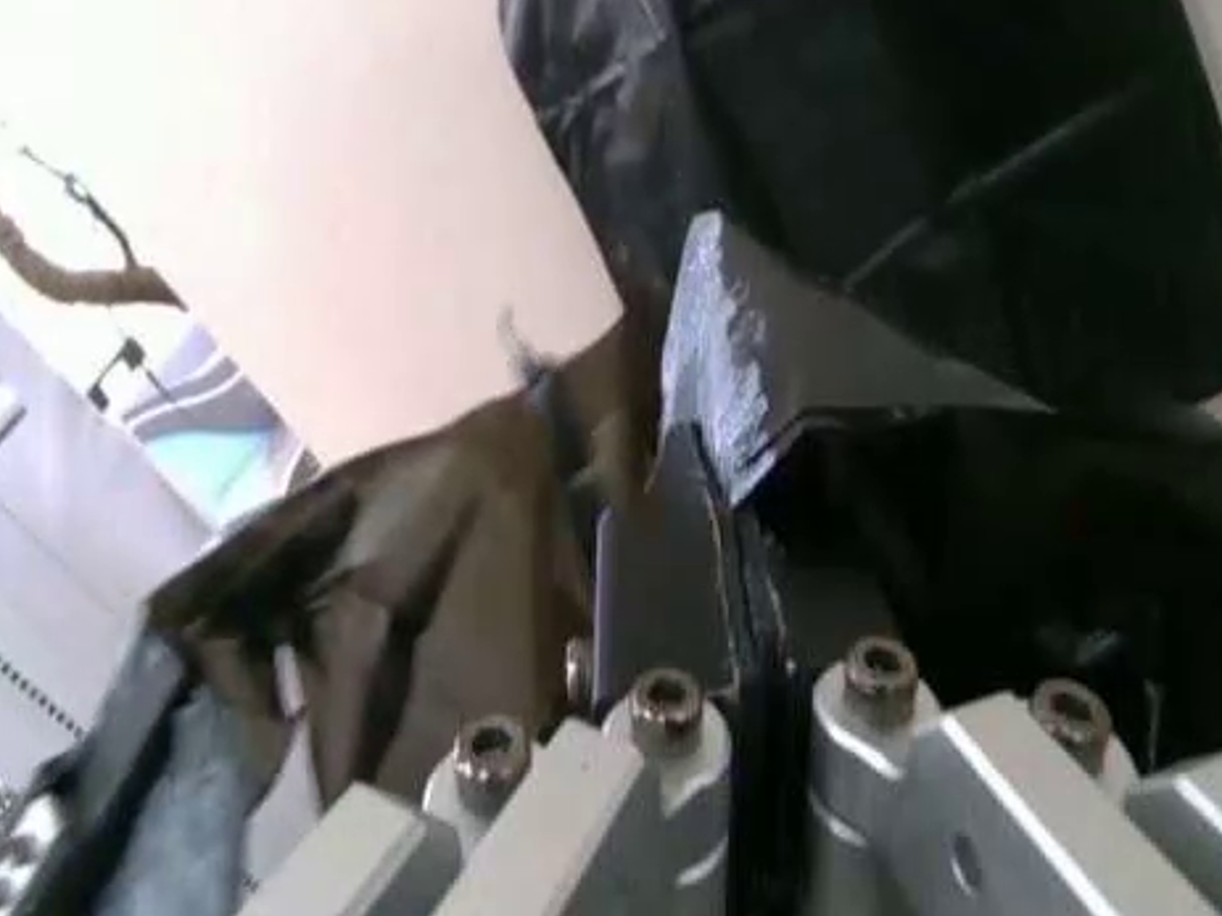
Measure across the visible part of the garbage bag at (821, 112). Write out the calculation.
Actual size: about 32.4 cm
Opposite edges: (534, 112), (1215, 112)
Apparent size = 1215 - 534 = 681 px
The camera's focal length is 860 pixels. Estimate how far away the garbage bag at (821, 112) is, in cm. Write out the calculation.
Depth = focal length * actual size / apparent size = 860 * 32.4 / 681 = 40.9 cm
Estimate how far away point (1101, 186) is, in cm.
38.5
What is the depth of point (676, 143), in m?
0.432
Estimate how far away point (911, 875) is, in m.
0.086
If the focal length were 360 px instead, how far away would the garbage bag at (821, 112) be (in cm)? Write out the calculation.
Depth = focal length * actual size / apparent size = 360 * 32.4 / 681 = 17.1 cm
